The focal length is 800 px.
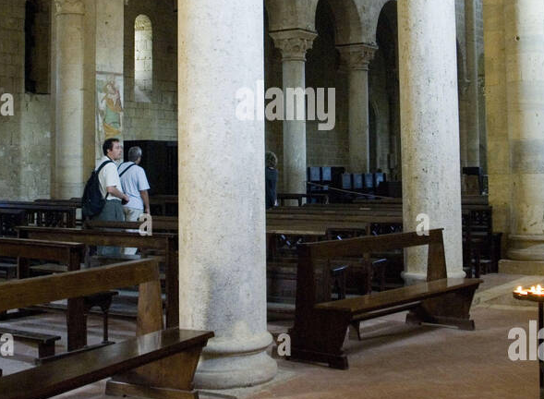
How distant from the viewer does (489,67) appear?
10.5 metres

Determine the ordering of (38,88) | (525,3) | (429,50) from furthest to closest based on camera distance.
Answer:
(38,88), (525,3), (429,50)

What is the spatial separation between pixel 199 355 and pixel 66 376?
121 cm

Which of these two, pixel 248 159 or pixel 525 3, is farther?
pixel 525 3

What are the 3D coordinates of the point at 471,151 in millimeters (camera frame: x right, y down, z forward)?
(5956, -1430, 23640)

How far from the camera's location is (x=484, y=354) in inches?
239

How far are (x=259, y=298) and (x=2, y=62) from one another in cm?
1496

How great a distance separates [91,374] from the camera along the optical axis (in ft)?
12.5

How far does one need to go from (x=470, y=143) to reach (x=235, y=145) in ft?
65.6

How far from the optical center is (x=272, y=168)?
1519 centimetres

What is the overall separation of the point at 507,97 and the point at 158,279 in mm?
6631

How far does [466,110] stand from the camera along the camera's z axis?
24.6m

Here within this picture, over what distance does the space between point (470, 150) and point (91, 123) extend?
12.9 meters

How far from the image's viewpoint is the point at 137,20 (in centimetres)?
2085

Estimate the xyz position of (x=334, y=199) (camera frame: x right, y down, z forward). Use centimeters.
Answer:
(154, 0, 1955)

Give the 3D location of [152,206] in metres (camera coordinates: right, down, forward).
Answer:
(-2.13, 0.11, 14.37)

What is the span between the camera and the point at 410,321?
7.22m

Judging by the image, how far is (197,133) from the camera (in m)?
4.79

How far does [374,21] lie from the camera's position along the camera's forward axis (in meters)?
22.0

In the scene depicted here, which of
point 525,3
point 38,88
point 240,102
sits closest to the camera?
point 240,102

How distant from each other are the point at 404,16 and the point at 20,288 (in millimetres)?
4951

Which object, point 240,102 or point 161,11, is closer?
point 240,102

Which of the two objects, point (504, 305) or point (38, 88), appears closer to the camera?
point (504, 305)
